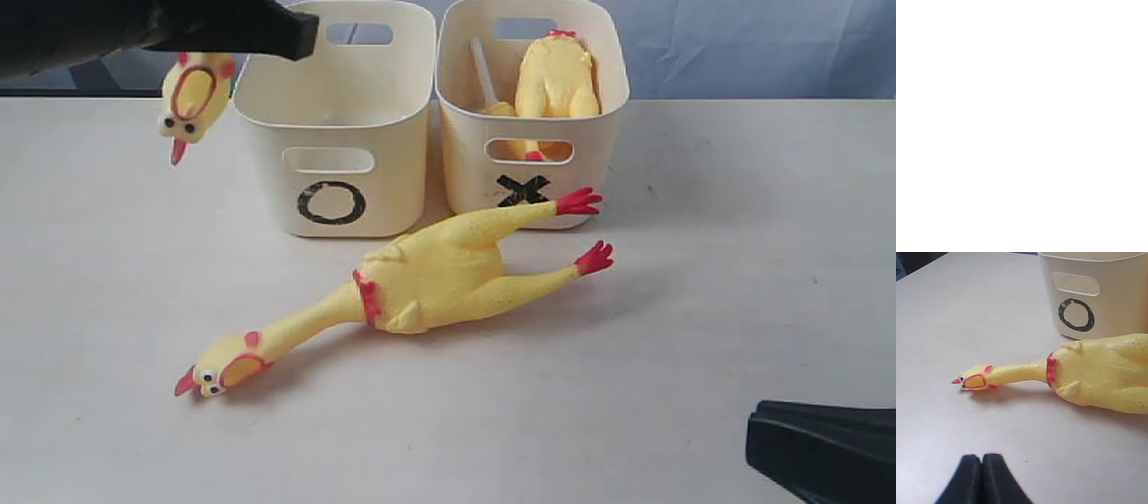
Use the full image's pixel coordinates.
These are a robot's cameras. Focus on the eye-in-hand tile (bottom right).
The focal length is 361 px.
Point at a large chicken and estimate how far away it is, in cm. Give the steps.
Location: (1100, 370)
Opposite edges: (1084, 340), (1084, 405)
Span in the image = 405 - 340 = 65 px
Physical span ~ 8.2 cm
Distance from the camera = focal length * physical span / span in the image = 361 * 8.2 / 65 = 45.5 cm
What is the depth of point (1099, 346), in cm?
44.1
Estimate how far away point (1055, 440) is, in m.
0.440
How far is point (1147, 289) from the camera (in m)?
0.475
